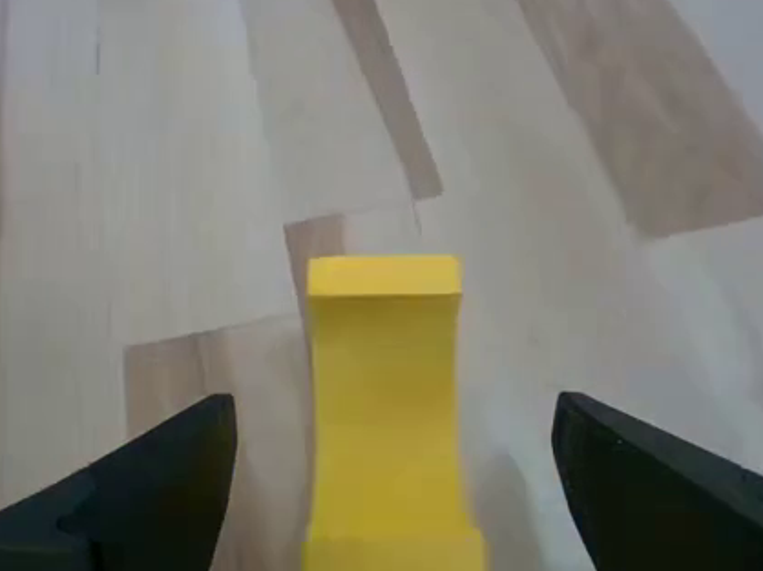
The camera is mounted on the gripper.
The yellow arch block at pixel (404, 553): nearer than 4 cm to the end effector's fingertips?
yes
